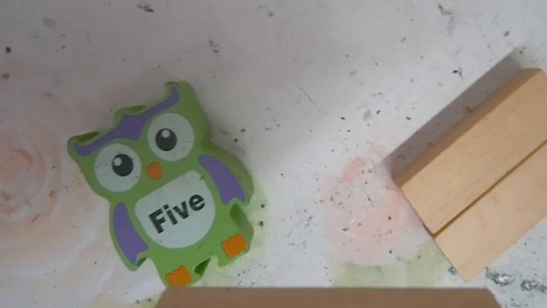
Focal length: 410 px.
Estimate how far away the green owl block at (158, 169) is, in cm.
15.1
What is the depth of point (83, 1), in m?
0.168
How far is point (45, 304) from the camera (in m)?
0.178
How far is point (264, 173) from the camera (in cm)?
17.9
